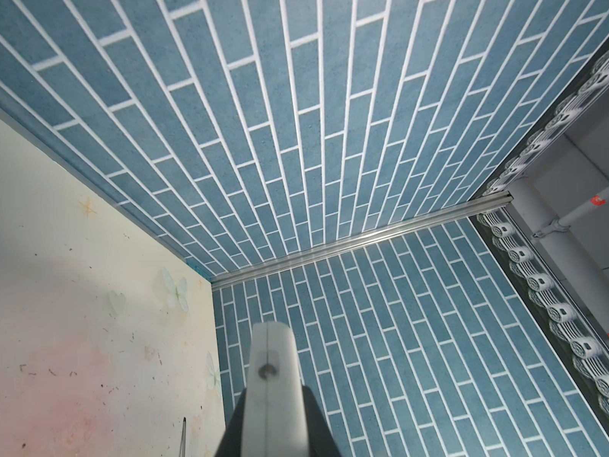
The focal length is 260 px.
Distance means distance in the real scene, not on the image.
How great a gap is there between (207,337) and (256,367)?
2.098 ft

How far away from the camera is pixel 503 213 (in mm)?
852

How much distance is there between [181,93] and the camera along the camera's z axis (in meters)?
0.34

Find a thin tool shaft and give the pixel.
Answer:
[182,444]

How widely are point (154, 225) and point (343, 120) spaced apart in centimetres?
42.9

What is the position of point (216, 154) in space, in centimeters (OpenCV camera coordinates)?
(-15.2, -11.6, 42.8)

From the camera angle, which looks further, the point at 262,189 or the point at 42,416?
the point at 262,189

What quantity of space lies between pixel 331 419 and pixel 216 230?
0.54m

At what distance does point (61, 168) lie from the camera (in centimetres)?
32.0

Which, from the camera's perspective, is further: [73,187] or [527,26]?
[527,26]

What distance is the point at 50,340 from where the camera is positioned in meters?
0.24

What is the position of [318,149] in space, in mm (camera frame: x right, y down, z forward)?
(20, -133, 488)

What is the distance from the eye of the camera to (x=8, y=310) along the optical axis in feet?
0.68

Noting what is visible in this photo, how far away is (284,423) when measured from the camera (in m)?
0.07

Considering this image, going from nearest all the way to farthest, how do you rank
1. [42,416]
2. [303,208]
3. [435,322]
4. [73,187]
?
[42,416]
[73,187]
[303,208]
[435,322]

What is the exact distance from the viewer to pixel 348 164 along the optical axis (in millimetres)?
547

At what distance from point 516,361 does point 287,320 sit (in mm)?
576

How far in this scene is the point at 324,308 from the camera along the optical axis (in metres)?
0.77
